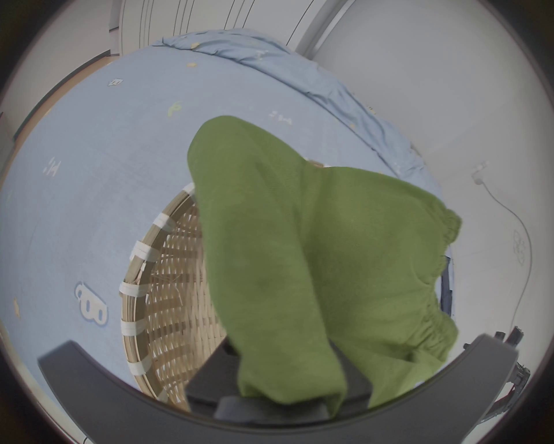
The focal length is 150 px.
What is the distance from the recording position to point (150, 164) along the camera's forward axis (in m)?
0.14

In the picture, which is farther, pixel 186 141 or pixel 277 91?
pixel 277 91

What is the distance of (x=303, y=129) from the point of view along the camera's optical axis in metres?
0.29

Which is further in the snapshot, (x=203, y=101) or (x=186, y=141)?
(x=203, y=101)

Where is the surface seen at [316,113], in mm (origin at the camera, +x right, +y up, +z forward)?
(110, 299, 349)

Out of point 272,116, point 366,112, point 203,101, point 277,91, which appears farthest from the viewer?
point 366,112

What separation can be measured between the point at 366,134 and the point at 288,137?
350mm

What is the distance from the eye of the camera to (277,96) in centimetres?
30.4

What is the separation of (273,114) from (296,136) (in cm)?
7.1

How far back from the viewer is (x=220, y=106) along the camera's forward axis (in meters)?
0.22

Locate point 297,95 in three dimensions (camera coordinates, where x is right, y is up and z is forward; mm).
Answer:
(59, 365, 350)

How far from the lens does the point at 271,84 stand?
32.2 centimetres

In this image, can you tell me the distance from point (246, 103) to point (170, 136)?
171 mm

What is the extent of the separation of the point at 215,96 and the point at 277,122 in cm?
13.6

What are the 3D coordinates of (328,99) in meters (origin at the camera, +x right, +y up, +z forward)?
(0.162, 0.382, 0.372)

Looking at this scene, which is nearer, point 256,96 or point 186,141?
point 186,141

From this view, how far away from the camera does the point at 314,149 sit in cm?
27.6

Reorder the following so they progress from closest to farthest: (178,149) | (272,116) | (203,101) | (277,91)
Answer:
(178,149) → (203,101) → (272,116) → (277,91)

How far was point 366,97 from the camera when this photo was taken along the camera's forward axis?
2.903 feet

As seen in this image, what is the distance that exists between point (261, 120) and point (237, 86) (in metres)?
0.14

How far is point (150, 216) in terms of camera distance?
13.0cm

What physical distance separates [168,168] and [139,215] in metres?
0.07

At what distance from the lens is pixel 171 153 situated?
160 mm
